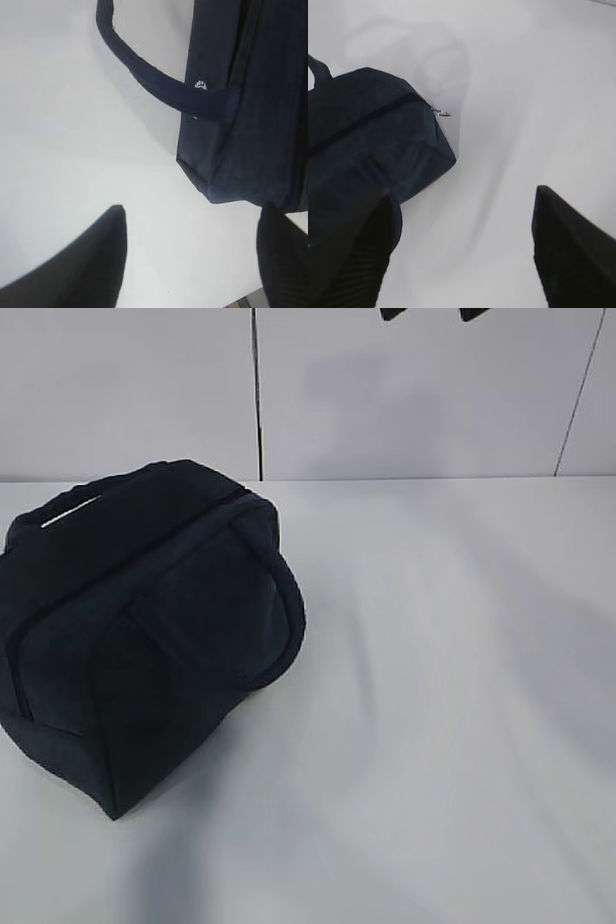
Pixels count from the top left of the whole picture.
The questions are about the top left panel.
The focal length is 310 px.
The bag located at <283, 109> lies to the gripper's right.
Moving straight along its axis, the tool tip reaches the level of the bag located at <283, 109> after 75 millimetres.
